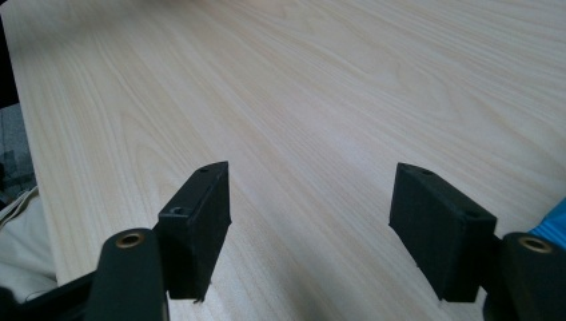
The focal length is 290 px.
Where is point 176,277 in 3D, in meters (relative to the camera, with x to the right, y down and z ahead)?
(-0.026, 0.028, 0.071)

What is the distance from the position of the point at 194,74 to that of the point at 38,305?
0.686 feet

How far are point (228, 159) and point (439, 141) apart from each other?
126 millimetres

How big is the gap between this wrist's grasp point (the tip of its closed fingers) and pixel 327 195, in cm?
5.0

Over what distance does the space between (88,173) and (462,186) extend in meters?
0.23

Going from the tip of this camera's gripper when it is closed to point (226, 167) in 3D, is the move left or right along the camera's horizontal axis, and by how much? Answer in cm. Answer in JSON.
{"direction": "left", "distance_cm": 2.8}

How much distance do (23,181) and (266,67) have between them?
4.405 feet

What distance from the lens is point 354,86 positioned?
0.20 meters

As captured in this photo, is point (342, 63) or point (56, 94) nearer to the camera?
point (342, 63)

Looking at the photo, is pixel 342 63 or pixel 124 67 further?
pixel 124 67

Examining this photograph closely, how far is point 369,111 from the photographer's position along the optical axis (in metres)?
0.19

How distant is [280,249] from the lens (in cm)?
14.5

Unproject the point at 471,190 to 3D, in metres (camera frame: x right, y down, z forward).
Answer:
(0.098, 0.015, 0.148)

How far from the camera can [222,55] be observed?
0.25 meters

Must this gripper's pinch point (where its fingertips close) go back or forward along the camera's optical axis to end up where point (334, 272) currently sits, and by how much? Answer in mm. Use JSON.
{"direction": "forward", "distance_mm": 23}

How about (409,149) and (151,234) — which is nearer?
(151,234)

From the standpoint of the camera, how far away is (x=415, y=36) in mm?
225

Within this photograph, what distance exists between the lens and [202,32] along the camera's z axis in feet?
0.90

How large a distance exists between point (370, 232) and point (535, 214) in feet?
0.26

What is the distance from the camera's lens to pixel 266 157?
17.9 centimetres

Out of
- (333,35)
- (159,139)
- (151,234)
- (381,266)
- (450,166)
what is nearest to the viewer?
(151,234)

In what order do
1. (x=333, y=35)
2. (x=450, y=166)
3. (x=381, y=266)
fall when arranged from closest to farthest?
(x=381, y=266) → (x=450, y=166) → (x=333, y=35)

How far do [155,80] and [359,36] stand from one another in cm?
17.3

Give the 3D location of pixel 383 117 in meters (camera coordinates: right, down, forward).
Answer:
(0.065, -0.028, 0.184)

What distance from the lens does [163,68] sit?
0.25 meters

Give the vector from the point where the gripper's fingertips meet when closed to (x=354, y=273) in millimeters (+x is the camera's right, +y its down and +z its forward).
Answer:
(24, 43, 21)

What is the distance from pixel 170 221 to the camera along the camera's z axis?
0.220 feet
